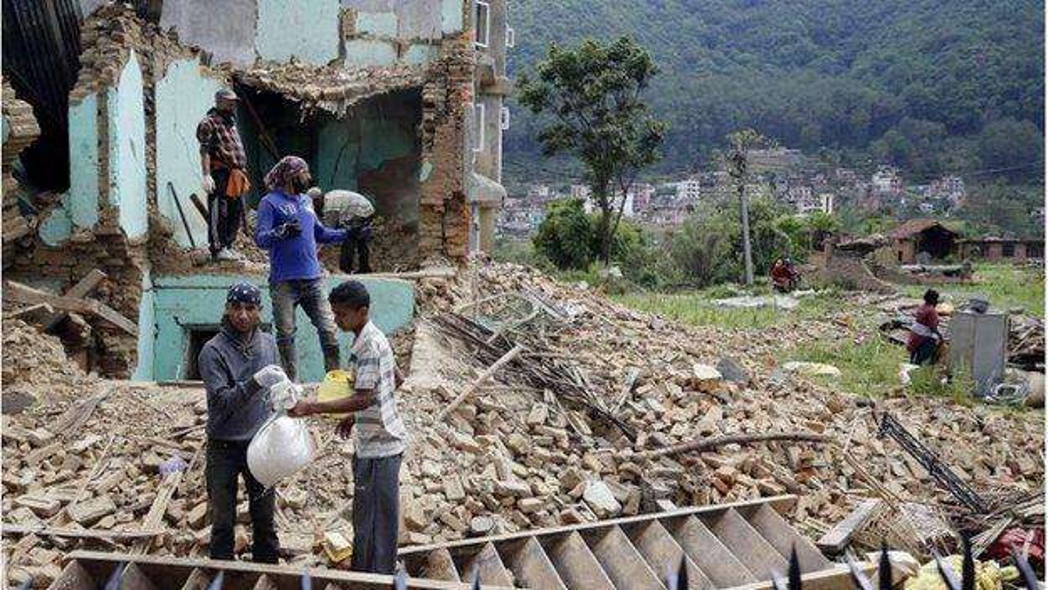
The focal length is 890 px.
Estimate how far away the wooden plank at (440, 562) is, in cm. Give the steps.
Edges: (424, 570), (457, 570)
True size: about 19.1 cm
Size in the image = 457 - 424 = 33 px
Depth = focal length * true size / size in the image = 890 * 19.1 / 33 = 515.1 cm
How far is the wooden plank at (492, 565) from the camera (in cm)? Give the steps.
Edges: (463, 576), (514, 576)
True size: about 29.2 cm
Size in the image = 514 - 463 = 51 px
Depth = focal length * true size / size in the image = 890 * 29.2 / 51 = 509.6 cm
